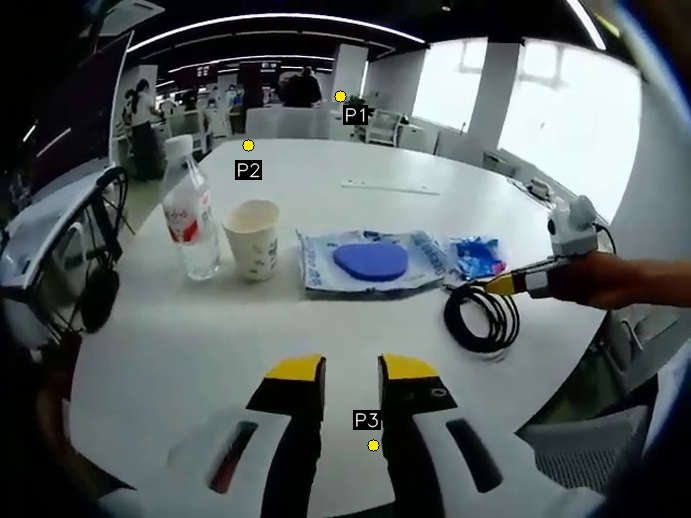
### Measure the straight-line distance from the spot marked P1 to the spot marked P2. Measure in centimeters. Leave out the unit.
485.9

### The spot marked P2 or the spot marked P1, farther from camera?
spot marked P1

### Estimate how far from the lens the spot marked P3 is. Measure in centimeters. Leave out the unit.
14.2

